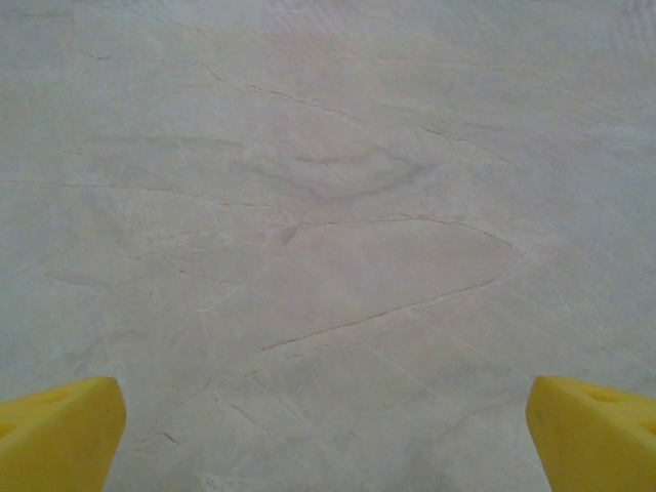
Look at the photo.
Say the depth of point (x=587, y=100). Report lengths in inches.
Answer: Close to 10 in.
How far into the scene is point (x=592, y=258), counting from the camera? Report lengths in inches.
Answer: I'd estimate 7 in.
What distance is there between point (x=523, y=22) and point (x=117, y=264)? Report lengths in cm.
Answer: Roughly 32 cm in a straight line.
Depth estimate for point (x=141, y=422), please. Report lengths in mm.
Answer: Looks like 131 mm.
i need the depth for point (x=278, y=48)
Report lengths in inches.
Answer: The camera is 10 in from point (x=278, y=48).
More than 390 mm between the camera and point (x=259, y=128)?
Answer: no
